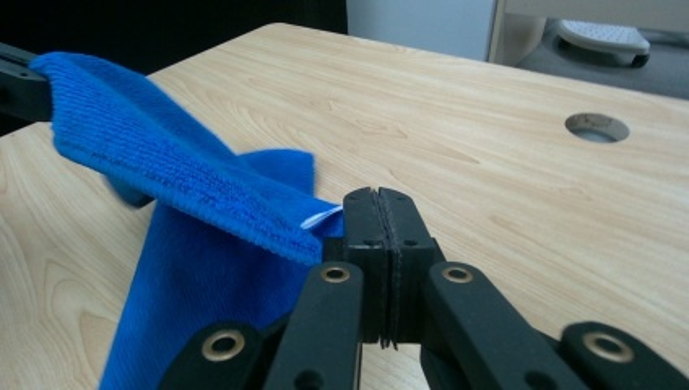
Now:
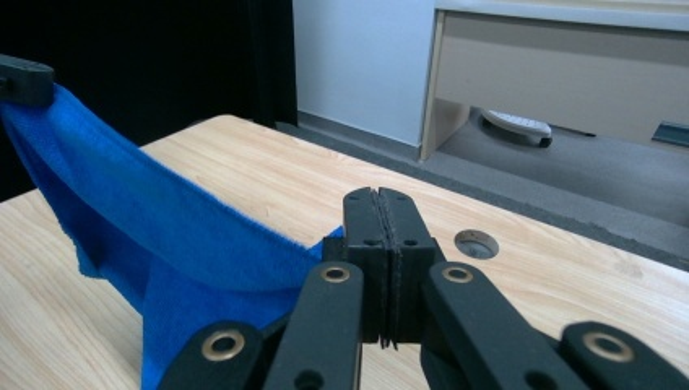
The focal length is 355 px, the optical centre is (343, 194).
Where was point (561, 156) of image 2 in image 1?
[661, 76]
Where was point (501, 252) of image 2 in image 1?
[633, 135]
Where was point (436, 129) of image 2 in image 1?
[504, 52]
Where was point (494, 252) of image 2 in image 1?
[622, 137]
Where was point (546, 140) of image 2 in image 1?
[641, 58]
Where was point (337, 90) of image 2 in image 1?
[390, 16]
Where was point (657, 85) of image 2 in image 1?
out of view
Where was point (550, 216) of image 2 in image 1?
hidden
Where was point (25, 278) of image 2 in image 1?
[85, 175]
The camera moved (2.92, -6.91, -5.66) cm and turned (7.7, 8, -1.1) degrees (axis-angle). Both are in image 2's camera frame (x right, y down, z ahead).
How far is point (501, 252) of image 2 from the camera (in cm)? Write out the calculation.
In image 1: (633, 135)
Lens distortion: small
Without the rotation = (633, 135) rotated by (-7.7, -8, 1.1) degrees = (556, 191)
Disparity in y = 191 - 252 = -61 px
Pixels from centre = 191 - 194 = -3 px
Depth = (focal length * move down - pixels from centre * move ahead) / disparity = (355 * (-6.91) - (-3) * (-5.66)) / (-61) = (-2453.05 - 16.98) / (-61) = -2470.03 / (-61) = 40.5 cm
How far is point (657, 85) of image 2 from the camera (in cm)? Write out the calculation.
In image 1: out of view, so can't triangulate
Depth by eye ≈ 107.4 cm
